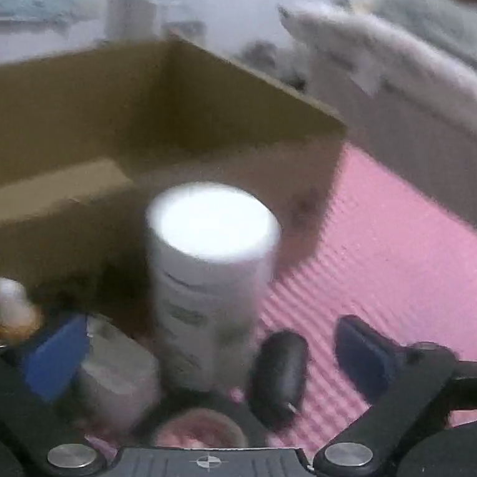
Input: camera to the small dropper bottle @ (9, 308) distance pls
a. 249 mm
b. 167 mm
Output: b
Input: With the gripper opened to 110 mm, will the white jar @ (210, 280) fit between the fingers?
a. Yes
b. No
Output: a
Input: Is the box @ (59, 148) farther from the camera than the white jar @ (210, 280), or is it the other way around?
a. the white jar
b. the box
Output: b
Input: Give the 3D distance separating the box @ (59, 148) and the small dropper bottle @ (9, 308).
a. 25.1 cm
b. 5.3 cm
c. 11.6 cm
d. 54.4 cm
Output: a
